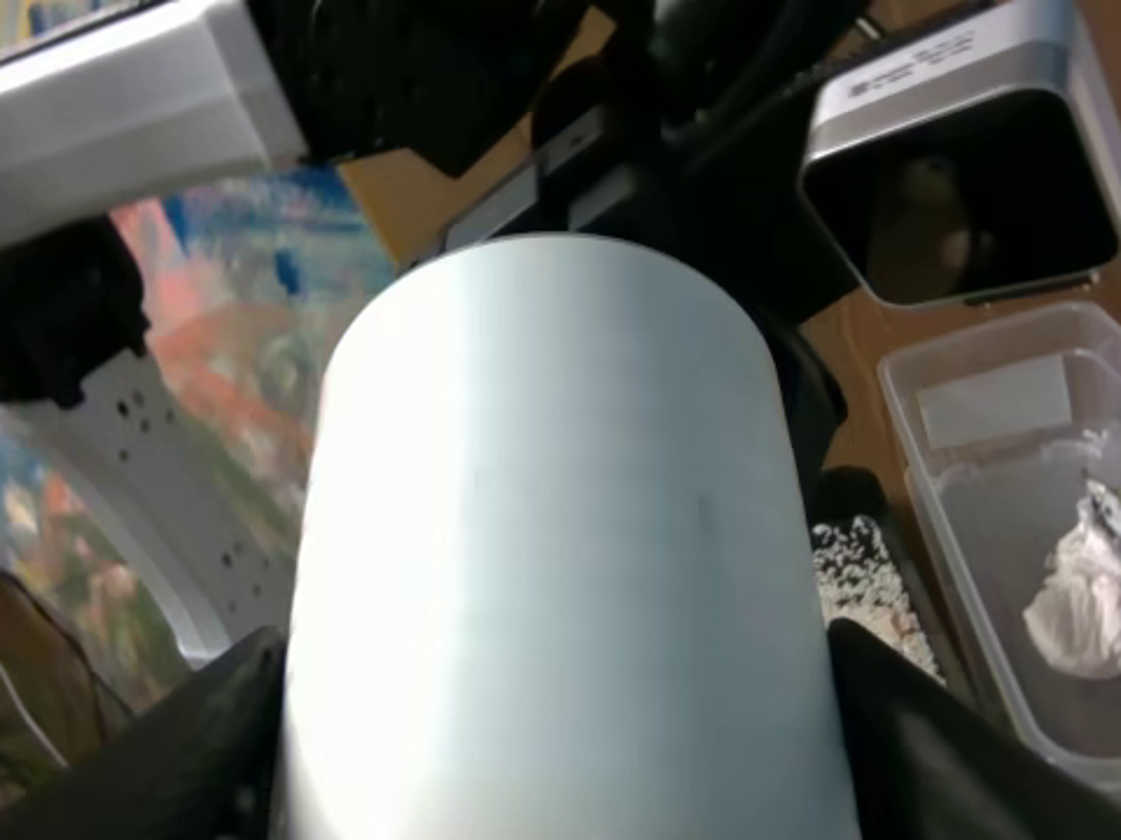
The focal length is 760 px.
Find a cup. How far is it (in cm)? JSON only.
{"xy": [549, 537], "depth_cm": 7.6}
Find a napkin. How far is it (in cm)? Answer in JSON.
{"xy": [1084, 586], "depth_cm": 40.0}
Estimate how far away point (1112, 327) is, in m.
0.447
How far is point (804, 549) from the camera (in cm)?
9.4
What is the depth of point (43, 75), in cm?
25.2
